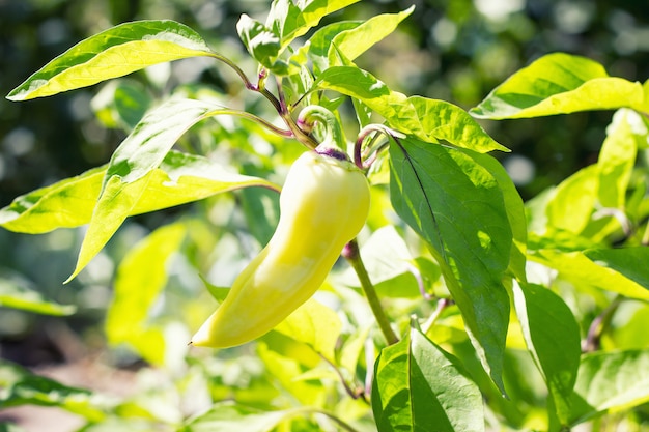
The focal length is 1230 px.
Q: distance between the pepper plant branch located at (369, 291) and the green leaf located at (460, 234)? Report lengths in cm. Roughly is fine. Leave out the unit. 8
